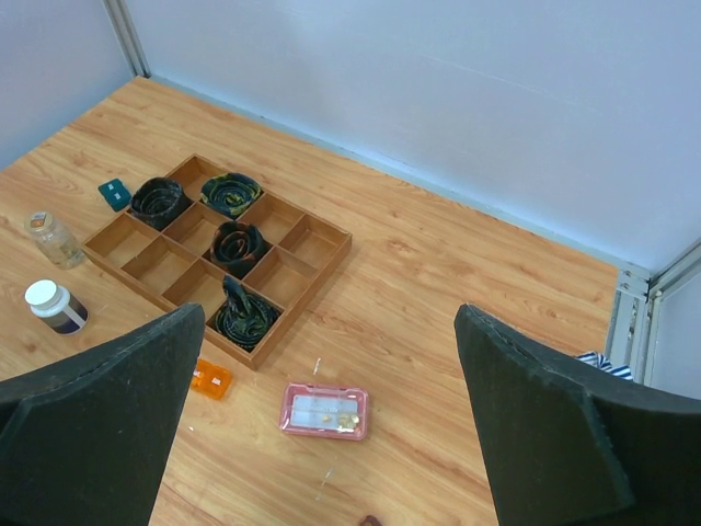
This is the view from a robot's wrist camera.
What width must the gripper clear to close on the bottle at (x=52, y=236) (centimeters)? Just about 4.9 centimeters.
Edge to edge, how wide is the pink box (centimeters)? roughly 6.5 centimeters
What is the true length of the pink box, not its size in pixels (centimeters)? It's about 11.4 centimeters long.
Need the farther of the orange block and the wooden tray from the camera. The wooden tray lies farther out.
